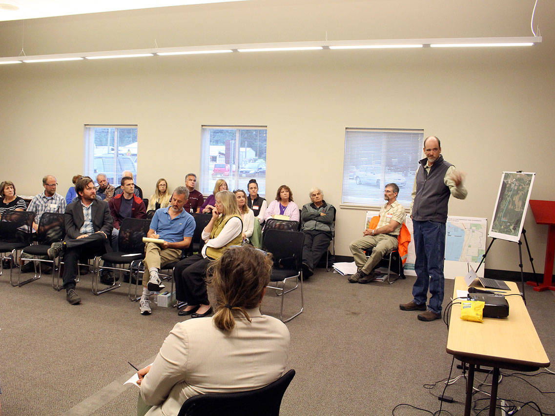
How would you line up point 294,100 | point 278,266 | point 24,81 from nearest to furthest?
point 278,266 → point 294,100 → point 24,81

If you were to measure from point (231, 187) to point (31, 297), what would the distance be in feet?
12.3

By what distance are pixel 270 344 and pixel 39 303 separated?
3.90m

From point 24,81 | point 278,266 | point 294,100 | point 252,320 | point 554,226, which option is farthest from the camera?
point 24,81

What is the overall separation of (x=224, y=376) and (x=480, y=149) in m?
6.13

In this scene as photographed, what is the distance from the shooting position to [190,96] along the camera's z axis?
7516 mm

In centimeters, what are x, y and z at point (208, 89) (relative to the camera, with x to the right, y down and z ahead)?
(-118, -202, 743)

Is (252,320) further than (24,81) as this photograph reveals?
No

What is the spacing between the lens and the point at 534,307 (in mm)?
5043

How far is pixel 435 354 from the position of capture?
3.53 meters

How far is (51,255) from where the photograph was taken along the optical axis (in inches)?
186

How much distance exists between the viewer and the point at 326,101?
274 inches

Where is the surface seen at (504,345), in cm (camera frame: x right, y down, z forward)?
(102, 62, 200)

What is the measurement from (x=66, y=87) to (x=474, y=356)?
27.8 feet

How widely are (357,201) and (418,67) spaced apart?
2216 millimetres

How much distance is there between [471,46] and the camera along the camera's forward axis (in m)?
6.01

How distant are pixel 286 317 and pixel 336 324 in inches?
19.3

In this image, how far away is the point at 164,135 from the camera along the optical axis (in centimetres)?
766

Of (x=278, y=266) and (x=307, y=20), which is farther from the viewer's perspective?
(x=307, y=20)

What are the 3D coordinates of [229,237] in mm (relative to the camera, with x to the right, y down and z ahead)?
(-452, 277, 4075)

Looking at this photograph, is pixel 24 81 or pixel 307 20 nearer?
pixel 307 20

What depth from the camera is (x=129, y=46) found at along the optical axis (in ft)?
25.5

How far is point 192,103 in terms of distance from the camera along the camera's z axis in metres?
7.51
